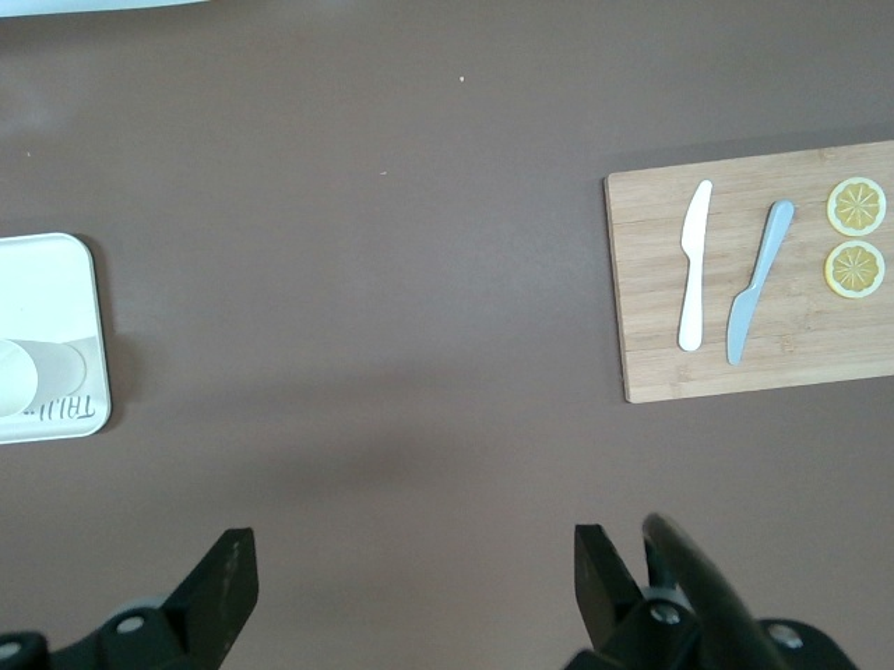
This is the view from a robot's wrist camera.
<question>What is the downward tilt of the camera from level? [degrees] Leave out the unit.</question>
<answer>87</answer>
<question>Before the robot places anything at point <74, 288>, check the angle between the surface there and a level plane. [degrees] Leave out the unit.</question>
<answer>1</answer>
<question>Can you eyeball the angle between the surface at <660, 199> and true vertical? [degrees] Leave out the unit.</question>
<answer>90</answer>
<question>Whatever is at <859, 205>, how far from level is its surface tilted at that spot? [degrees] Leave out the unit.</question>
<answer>1</answer>
